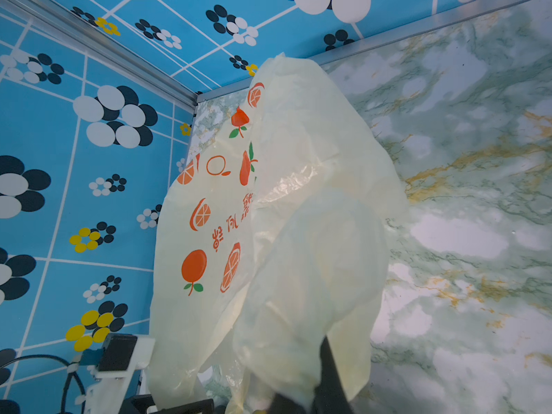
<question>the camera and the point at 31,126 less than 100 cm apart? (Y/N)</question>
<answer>Y</answer>
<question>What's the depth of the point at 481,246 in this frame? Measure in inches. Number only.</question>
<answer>8.2</answer>
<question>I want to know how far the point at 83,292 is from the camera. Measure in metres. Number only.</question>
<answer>0.531</answer>
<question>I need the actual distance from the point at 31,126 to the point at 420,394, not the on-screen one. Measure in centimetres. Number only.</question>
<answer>69.2</answer>
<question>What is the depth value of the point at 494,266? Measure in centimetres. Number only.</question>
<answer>19.9</answer>
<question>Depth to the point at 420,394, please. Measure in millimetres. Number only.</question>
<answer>223</answer>
